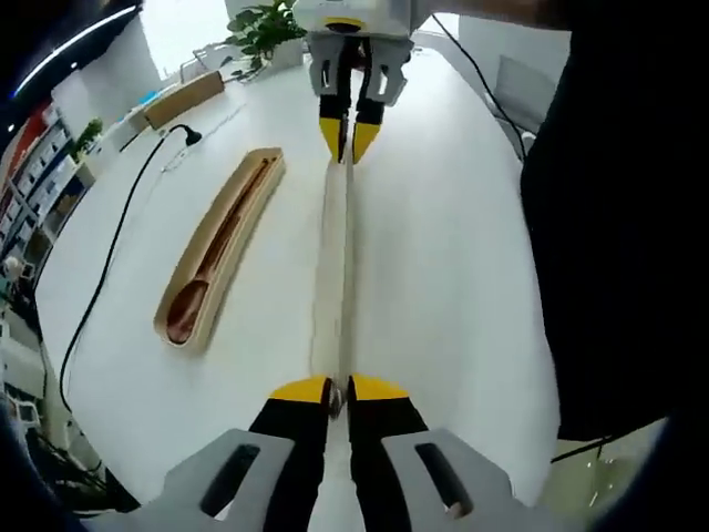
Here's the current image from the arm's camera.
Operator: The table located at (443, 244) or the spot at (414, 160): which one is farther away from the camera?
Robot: The spot at (414, 160).
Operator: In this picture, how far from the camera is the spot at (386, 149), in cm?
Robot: Around 27.2 centimetres.
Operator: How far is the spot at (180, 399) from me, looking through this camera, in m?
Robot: Around 0.131 metres.
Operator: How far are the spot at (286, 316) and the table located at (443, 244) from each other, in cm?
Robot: Around 14.5 centimetres.
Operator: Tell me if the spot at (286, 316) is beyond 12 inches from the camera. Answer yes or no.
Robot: No.
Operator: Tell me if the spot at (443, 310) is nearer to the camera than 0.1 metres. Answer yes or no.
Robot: No.
